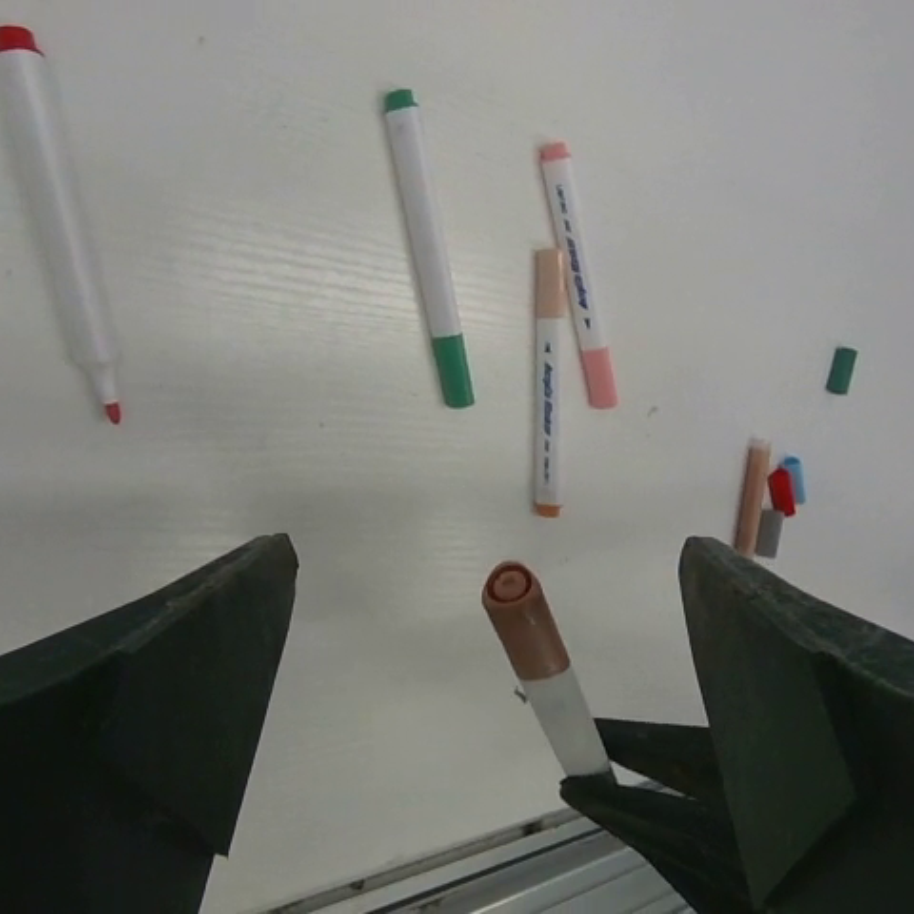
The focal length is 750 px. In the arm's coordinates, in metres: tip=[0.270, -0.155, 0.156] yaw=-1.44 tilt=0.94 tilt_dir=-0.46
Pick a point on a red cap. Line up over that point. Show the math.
Red cap: at (8, 37)
Going straight down, the gripper lands at: (247, 464)
Offset right in the image ≈ -0.061 m
Offset up in the image ≈ 0.125 m
Image right, in the arm's axes = (cos(yaw), sin(yaw)) = (cos(-1.44), sin(-1.44)) = (0.130, -0.991)
Image up, in the arm's axes = (-sin(yaw), cos(yaw)) = (0.991, 0.130)
Move = offset right × image right + offset up × image up = -0.061 × (0.130, -0.991) + 0.125 × (0.991, 0.130) = (0.116, 0.077) m
New position = tip + move = (0.270, -0.155) + (0.116, 0.077) = (0.386, -0.078) m
Distance to move = √(0.116² + 0.077²) = 0.139 m
Lined up already (within 0.02 m)? 0.139 ≥ 0.02, so no
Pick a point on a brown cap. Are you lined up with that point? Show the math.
Brown cap: at (513, 598)
Going straight down, the gripper lands at: (247, 464)
Offset right in the image ≈ 0.004 m
Offset up in the image ≈ -0.011 m
Image right, in the arm's axes = (cos(yaw), sin(yaw)) = (cos(-1.44), sin(-1.44)) = (0.130, -0.991)
Image up, in the arm's axes = (-sin(yaw), cos(yaw)) = (0.991, 0.130)
Move = offset right × image right + offset up × image up = 0.004 × (0.130, -0.991) + (-0.011) × (0.991, 0.130) = (-0.010, -0.005) m
New position = tip + move = (0.270, -0.155) + (-0.010, -0.005) = (0.260, -0.160) m
Distance to move = √((-0.010)² + (-0.005)²) = 0.011 m
Lined up (within 0.02 m)? 0.011 < 0.02, so yes
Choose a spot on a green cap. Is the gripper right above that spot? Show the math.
Green cap: at (448, 347)
Going straight down, the gripper lands at: (247, 464)
Offset right in the image ≈ 0.081 m
Offset up in the image ≈ 0.041 m
Image right, in the arm's axes = (cos(yaw), sin(yaw)) = (cos(-1.44), sin(-1.44)) = (0.130, -0.991)
Image up, in the arm's axes = (-sin(yaw), cos(yaw)) = (0.991, 0.130)
Move = offset right × image right + offset up × image up = 0.081 × (0.130, -0.991) + 0.041 × (0.991, 0.130) = (0.051, -0.075) m
New position = tip + move = (0.270, -0.155) + (0.051, -0.075) = (0.321, -0.230) m
Distance to move = √(0.051² + (-0.075)²) = 0.091 m
Lined up (within 0.02 m)? 0.091 ≥ 0.02, so no
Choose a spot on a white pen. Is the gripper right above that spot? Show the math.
White pen: at (551, 261)
Going straight down, the gripper lands at: (247, 464)
Offset right in the image ≈ 0.135 m
Offset up in the image ≈ 0.077 m
Image right, in the arm's axes = (cos(yaw), sin(yaw)) = (cos(-1.44), sin(-1.44)) = (0.130, -0.991)
Image up, in the arm's axes = (-sin(yaw), cos(yaw)) = (0.991, 0.130)
Move = offset right × image right + offset up × image up = 0.135 × (0.130, -0.991) + 0.077 × (0.991, 0.130) = (0.094, -0.124) m
New position = tip + move = (0.270, -0.155) + (0.094, -0.124) = (0.364, -0.279) m
Distance to move = √(0.094² + (-0.124)²) = 0.156 m
Lined up (within 0.02 m)? 0.156 ≥ 0.02, so no
